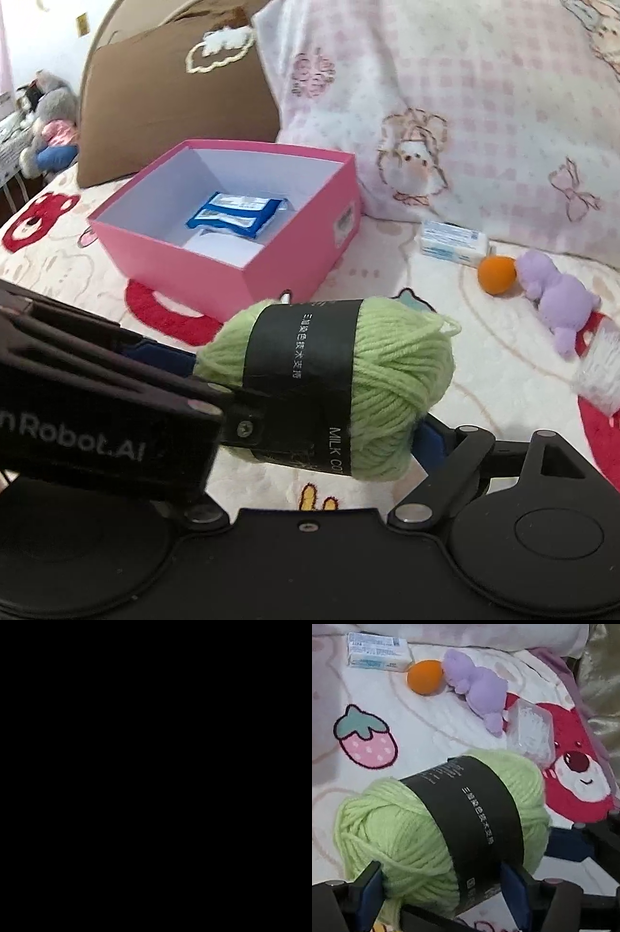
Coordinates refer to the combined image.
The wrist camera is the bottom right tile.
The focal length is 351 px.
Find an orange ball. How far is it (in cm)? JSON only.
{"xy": [425, 678], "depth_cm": 40.8}
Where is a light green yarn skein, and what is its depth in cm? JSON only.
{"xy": [438, 825], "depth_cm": 14.1}
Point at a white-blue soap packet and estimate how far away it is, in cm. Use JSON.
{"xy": [379, 651], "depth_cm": 39.7}
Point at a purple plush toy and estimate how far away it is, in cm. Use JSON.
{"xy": [480, 689], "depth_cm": 42.3}
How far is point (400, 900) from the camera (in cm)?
14.1
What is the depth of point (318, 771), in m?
0.324
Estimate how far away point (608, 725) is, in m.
0.826
